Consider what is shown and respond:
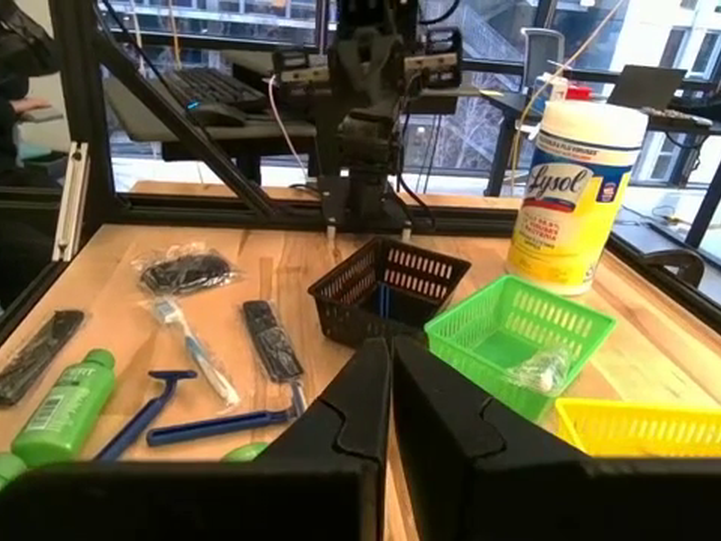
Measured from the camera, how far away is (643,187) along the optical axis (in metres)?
3.79

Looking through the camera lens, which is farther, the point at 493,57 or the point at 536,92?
the point at 493,57

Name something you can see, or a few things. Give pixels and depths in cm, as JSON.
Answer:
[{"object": "white-lidded tub", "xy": [582, 196], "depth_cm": 52.2}]

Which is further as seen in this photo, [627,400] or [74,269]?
[74,269]

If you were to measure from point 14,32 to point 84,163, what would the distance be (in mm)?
262

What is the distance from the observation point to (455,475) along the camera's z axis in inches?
2.49

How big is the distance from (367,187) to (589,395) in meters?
0.38

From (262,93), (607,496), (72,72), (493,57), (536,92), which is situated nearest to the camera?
(607,496)

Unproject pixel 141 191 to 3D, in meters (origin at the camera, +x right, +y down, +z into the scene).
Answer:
(-0.321, -0.116, 0.707)

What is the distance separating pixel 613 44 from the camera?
3460 millimetres

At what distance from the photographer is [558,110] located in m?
0.53

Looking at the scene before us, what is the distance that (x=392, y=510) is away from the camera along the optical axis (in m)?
0.31

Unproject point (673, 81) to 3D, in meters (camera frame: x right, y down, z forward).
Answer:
(1.575, -0.949, 2.479)

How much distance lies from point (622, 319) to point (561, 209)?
14.3 cm

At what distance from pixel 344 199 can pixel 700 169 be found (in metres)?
4.01

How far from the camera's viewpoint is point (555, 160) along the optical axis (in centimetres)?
52.5

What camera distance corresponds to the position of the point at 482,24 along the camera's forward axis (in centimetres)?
333.0

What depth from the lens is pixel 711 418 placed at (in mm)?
338
